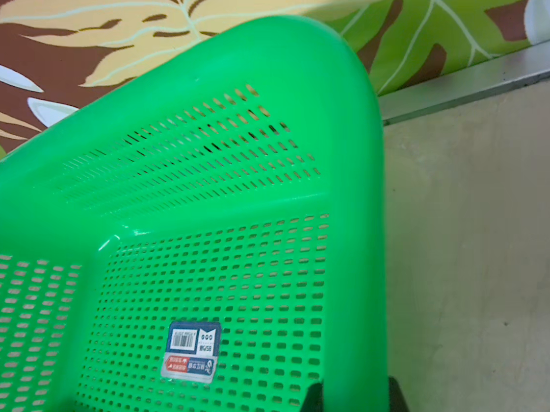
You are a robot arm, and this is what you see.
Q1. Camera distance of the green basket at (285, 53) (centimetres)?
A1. about 13.1 cm

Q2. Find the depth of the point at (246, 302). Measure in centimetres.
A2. about 23.4 cm

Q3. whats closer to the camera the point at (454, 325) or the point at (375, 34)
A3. the point at (454, 325)

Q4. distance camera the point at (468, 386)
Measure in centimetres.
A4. about 14.2 cm

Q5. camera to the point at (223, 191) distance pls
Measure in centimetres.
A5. about 24.8 cm

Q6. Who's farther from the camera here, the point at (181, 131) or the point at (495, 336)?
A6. the point at (181, 131)

